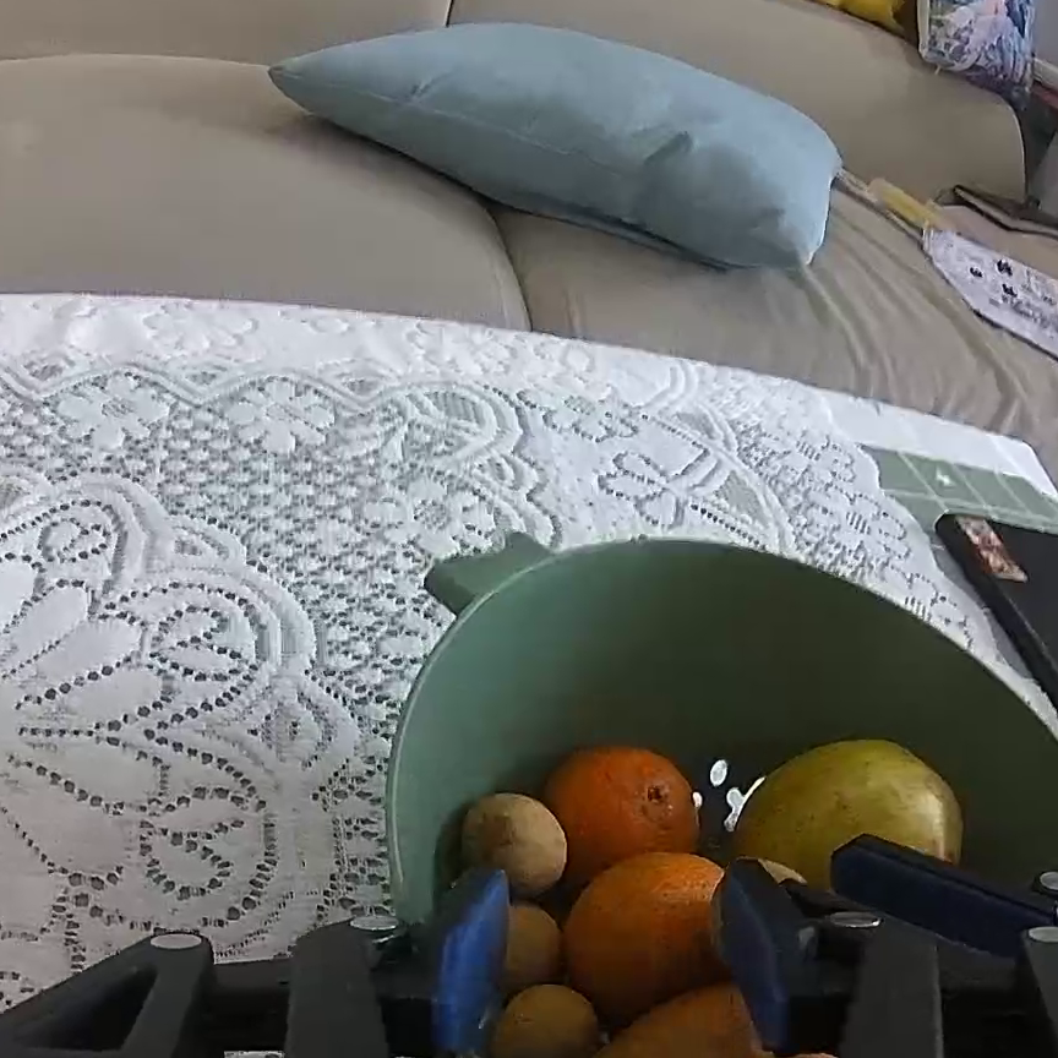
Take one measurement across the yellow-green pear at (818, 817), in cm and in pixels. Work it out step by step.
Real span: about 6.3 cm
Edge pixels: (732, 835), (952, 790)
Span in the image = sqrt((952 - 732)^2 + (835 - 790)^2) = 225 px
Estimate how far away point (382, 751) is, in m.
0.269
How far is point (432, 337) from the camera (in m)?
0.457
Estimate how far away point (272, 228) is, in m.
0.501
